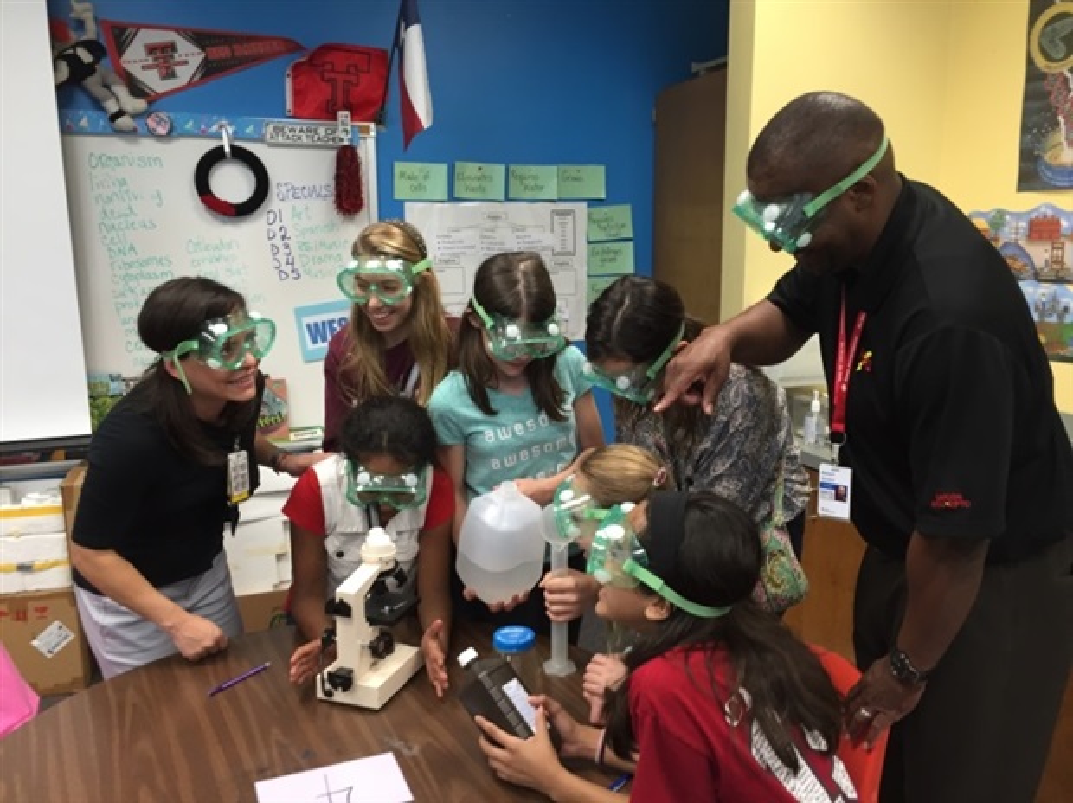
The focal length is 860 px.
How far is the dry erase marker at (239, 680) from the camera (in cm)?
167.7
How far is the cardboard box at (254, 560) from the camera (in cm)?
341.0
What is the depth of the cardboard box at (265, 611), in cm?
344.1
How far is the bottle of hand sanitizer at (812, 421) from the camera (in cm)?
306.2
